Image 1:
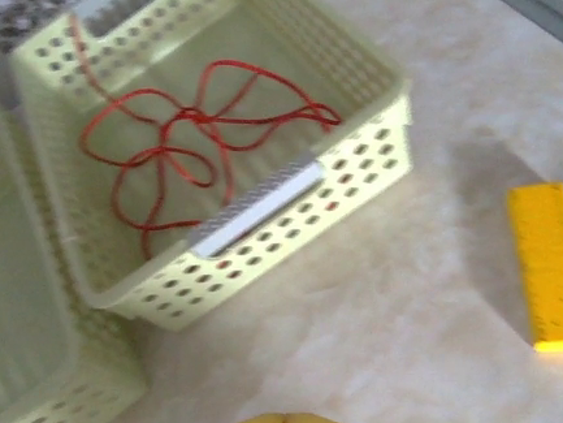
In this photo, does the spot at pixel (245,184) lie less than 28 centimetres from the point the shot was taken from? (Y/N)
N
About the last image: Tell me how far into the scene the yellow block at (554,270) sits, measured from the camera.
about 25.8 centimetres
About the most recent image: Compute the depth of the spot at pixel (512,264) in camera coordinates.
about 28.2 centimetres
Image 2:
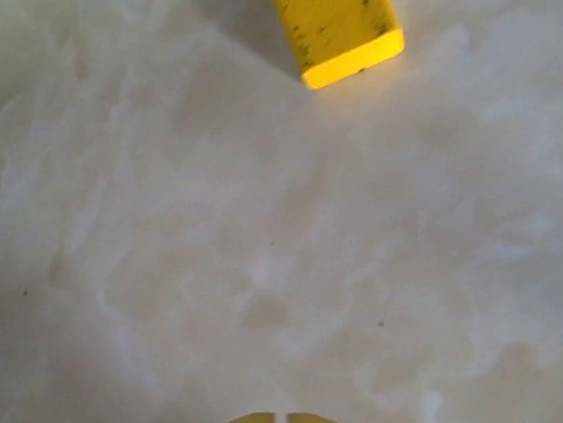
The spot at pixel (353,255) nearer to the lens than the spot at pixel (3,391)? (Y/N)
Y
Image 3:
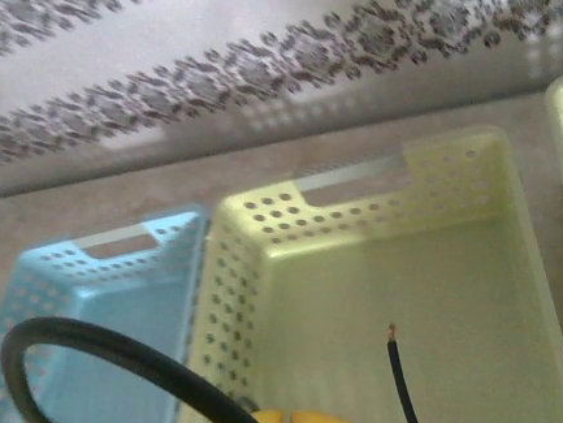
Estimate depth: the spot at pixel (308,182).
about 37.0 centimetres
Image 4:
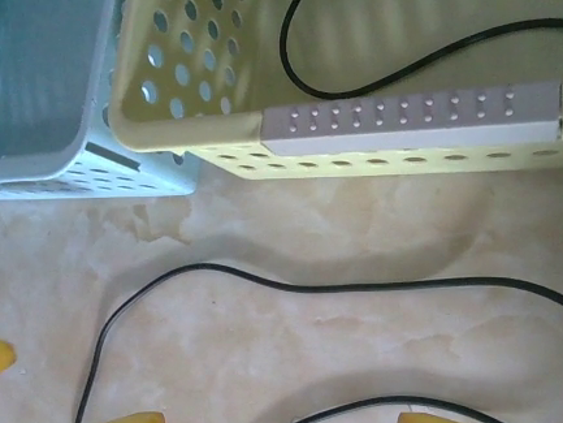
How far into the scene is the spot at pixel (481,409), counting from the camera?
about 18.4 centimetres
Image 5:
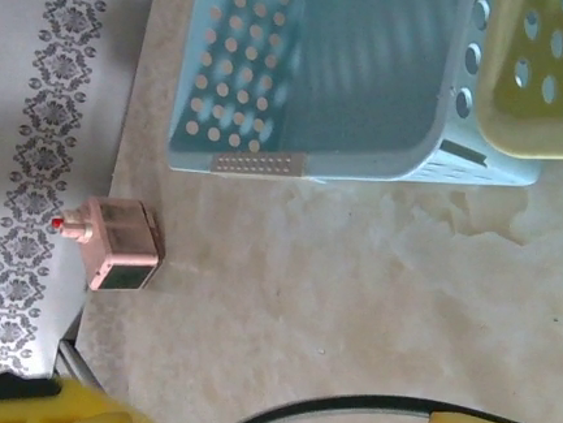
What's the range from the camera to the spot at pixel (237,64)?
about 34.5 centimetres
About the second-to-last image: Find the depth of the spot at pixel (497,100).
about 12.5 centimetres
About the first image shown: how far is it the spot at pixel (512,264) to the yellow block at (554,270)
about 2.6 centimetres
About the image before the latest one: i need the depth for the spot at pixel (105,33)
about 19.7 centimetres
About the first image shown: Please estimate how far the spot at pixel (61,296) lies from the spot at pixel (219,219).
about 9.8 centimetres
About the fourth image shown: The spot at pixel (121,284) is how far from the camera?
about 27.6 centimetres
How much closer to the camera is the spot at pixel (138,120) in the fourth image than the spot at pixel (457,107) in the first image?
16.1 centimetres
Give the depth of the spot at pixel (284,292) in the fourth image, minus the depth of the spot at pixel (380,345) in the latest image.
-3.8 centimetres
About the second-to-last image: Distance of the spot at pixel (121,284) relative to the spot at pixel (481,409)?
about 18.8 centimetres
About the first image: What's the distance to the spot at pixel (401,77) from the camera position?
about 26.7 centimetres
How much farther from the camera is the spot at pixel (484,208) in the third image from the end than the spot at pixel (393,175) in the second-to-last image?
14.8 centimetres
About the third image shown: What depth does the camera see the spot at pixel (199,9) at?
about 45.0 centimetres
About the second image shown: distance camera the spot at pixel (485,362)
about 13.6 centimetres
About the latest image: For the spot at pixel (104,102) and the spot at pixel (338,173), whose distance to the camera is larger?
the spot at pixel (104,102)
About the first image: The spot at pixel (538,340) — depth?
about 24.5 centimetres
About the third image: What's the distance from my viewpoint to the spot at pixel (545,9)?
about 39.9 centimetres
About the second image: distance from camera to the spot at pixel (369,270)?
about 14.8 centimetres
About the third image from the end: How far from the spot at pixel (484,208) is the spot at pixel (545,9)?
about 16.5 centimetres
